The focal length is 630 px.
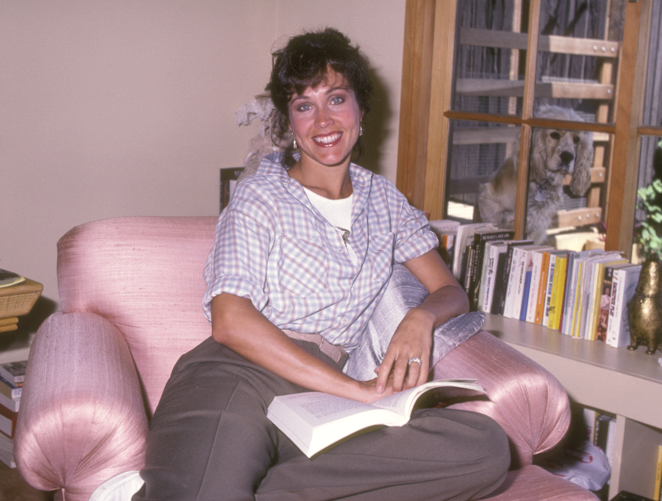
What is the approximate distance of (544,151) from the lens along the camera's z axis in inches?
79.6

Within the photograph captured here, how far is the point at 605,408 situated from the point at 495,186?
0.87m

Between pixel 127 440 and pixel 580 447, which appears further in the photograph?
pixel 580 447

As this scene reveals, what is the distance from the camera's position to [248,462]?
94 centimetres

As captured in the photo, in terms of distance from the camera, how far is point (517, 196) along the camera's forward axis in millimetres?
2094

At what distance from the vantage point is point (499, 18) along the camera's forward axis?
6.79ft

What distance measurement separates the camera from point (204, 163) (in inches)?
102

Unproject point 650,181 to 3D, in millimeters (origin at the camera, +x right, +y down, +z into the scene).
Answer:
(903, -195, 1787)

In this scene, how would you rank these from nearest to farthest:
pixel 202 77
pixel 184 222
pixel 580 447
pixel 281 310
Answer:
pixel 281 310 < pixel 184 222 < pixel 580 447 < pixel 202 77

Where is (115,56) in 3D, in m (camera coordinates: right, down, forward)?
(-0.77, -0.69, 2.26)

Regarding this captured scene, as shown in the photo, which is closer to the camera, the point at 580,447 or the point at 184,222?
the point at 184,222

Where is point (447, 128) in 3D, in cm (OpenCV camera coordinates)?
(41, -43, 224)

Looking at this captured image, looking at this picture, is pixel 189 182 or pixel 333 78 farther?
pixel 189 182

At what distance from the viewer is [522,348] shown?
1.68m

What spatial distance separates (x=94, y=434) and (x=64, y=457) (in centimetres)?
6

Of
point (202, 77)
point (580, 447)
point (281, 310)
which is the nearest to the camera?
point (281, 310)

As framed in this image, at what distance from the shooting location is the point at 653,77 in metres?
1.75

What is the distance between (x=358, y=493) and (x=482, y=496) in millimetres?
227

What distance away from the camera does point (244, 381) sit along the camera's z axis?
1114mm

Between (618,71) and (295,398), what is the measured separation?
1.37m

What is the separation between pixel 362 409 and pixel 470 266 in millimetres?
1056

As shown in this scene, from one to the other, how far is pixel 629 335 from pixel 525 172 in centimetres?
64

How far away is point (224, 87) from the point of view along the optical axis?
2.60m
